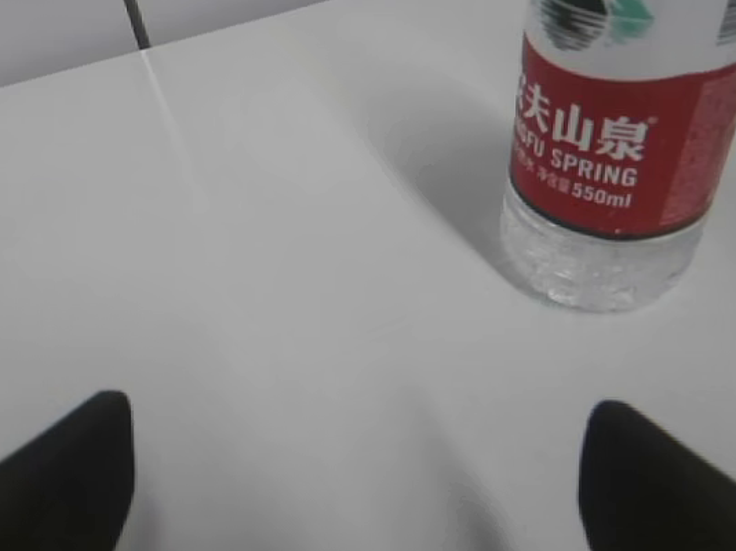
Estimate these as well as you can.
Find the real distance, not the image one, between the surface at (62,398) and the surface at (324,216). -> About 11.2 cm
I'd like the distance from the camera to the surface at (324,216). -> About 26.4 cm
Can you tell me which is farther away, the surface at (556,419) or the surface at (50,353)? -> The surface at (50,353)
